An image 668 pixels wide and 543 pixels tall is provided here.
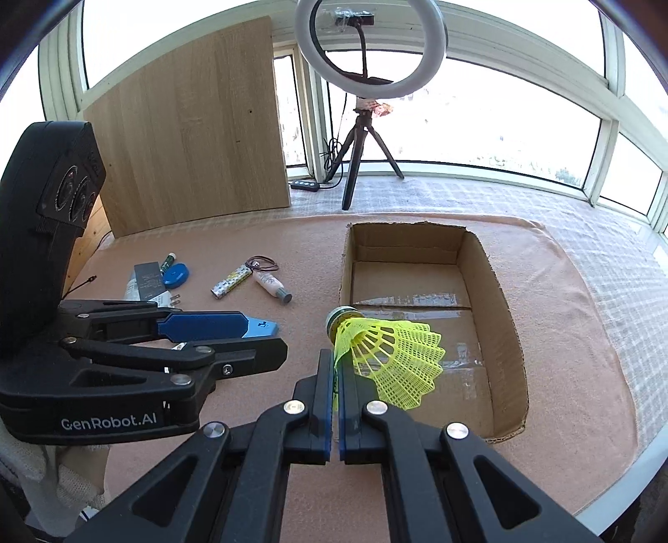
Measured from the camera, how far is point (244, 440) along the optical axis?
0.066m

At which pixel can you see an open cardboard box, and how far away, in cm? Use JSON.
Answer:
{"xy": [507, 317], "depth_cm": 21.6}

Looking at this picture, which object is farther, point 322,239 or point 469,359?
point 322,239

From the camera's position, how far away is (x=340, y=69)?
333 millimetres

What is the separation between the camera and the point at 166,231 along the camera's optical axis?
0.503 meters

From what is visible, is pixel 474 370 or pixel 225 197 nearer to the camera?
pixel 474 370

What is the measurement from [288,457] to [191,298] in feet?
1.169

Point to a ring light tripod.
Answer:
[363,137]

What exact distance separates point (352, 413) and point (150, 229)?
68.5cm

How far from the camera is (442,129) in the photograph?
0.505m

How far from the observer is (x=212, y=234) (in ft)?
1.514

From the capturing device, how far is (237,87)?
0.339m

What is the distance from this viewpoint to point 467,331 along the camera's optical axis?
275mm

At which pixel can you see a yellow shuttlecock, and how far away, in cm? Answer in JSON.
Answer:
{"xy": [389, 354], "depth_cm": 13.6}

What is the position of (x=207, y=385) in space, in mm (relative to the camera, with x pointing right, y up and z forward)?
(-45, -33, 78)

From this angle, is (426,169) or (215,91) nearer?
(215,91)

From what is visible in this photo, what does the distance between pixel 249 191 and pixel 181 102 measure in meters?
0.258

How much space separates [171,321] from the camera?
0.418 ft

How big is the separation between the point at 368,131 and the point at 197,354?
0.490 m

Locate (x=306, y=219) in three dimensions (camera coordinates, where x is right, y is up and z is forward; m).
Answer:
(-0.053, 0.128, 0.453)
